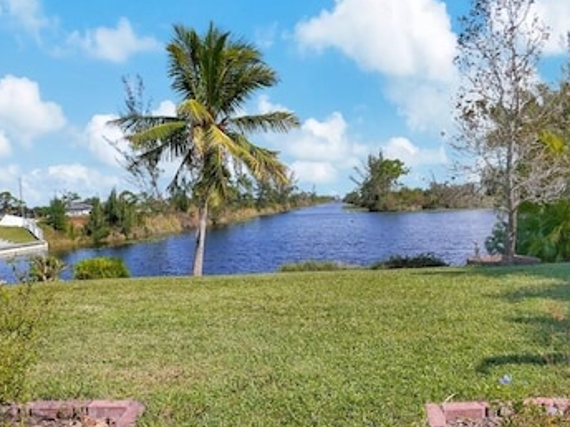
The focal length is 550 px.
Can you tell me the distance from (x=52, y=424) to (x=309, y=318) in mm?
3111

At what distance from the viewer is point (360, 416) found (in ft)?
10.1

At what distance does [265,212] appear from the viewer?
5999 cm

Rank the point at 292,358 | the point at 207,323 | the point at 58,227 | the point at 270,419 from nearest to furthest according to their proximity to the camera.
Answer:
the point at 270,419, the point at 292,358, the point at 207,323, the point at 58,227

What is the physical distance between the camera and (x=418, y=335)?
16.2 feet

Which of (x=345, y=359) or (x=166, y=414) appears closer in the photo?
(x=166, y=414)

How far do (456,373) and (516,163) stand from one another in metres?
8.53

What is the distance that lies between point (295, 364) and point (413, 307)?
2.51 metres

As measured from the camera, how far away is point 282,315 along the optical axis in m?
6.05

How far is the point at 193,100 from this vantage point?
42.3 ft

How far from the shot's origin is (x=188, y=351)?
465 centimetres

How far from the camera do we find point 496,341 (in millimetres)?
4560

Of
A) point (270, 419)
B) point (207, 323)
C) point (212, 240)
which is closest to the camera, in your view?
point (270, 419)

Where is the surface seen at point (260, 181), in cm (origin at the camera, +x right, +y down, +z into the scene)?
(-63, -83, 1429)

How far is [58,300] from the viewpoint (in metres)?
7.31

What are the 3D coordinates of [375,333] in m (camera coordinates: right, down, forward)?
(0.85, 1.13, 5.07)

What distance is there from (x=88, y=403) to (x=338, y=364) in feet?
5.86

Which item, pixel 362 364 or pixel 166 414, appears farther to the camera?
pixel 362 364

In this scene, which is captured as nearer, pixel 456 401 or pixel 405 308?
pixel 456 401

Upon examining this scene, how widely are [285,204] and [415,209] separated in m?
20.7

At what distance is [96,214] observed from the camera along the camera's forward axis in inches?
1315

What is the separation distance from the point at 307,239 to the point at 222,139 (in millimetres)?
13585

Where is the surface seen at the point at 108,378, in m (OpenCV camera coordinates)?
(-1.30, 1.21, 3.97)
